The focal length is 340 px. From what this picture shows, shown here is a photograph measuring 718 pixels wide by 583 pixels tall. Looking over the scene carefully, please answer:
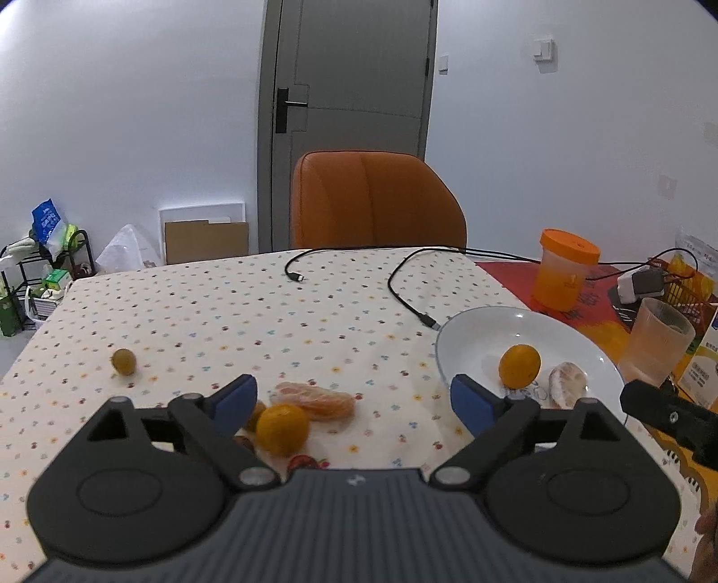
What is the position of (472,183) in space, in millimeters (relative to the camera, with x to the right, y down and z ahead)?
(513, -508, 1339)

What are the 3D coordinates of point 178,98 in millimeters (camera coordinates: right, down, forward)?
(-845, -959, 1216)

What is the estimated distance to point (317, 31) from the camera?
122.6cm

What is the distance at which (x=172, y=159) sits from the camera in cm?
135.6

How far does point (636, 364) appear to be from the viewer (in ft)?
0.916

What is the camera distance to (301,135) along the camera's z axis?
148.4cm

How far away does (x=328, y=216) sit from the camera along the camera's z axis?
0.615 m

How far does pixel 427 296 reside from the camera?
446 mm

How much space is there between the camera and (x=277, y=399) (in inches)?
9.94

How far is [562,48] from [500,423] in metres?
1.200

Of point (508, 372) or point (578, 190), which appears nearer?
point (508, 372)

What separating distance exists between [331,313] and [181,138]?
1.468 m

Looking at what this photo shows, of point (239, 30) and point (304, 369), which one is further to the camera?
point (239, 30)

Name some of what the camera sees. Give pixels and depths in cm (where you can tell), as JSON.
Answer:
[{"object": "small yellow-green fruit", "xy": [124, 360], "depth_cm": 26.0}, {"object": "orange chair", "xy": [375, 200], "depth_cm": 73.8}, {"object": "white plate", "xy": [476, 341], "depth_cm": 33.3}, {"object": "peeled mandarin", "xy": [317, 400], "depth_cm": 24.8}, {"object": "orange-lidded jar", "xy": [566, 276], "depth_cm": 42.0}, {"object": "ribbed glass", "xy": [658, 348]}]

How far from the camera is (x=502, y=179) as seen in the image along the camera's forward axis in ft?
3.762

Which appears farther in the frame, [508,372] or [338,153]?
[338,153]

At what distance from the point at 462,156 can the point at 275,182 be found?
91.3 centimetres

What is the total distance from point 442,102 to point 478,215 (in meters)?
0.650
